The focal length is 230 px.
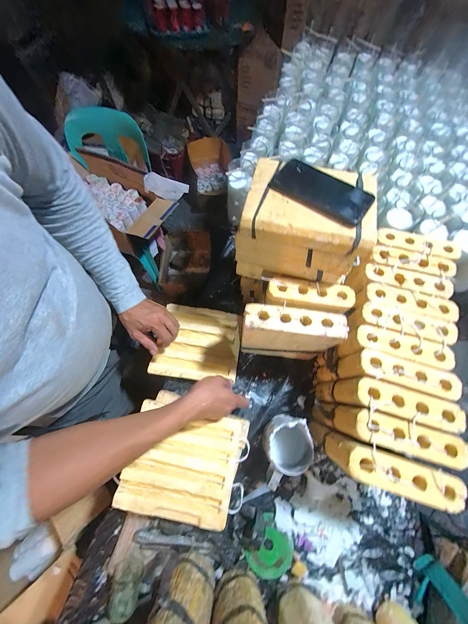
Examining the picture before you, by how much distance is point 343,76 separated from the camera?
801 millimetres

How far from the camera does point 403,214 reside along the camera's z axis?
0.587m

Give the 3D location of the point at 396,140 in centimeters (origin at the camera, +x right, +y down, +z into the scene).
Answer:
(49.1, -51.5, 68.3)

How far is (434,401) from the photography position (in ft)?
1.164

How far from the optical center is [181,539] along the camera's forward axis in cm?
42.5

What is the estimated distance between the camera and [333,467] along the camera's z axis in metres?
0.500

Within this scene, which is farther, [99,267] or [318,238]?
[99,267]

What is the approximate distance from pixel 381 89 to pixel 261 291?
3.237 ft

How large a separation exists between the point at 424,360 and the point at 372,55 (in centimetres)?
117.7

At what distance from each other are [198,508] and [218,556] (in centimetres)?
10.9

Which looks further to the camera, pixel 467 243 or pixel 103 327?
pixel 467 243

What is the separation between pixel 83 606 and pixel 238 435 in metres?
0.394

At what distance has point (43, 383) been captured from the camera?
260 millimetres

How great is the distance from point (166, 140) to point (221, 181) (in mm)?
427

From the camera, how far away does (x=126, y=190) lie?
40.72 inches

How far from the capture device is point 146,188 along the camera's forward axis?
36.41 inches

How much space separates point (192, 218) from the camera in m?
1.560

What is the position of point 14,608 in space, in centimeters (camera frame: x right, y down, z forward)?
(-49.1, 66.4, 50.7)

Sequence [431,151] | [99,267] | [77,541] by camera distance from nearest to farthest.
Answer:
[99,267]
[77,541]
[431,151]

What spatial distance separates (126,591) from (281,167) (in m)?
0.801

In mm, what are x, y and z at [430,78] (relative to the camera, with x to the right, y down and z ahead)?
(744, -882, 858)

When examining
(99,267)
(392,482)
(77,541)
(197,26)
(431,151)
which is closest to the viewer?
(392,482)

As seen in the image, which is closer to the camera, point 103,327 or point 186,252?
point 103,327
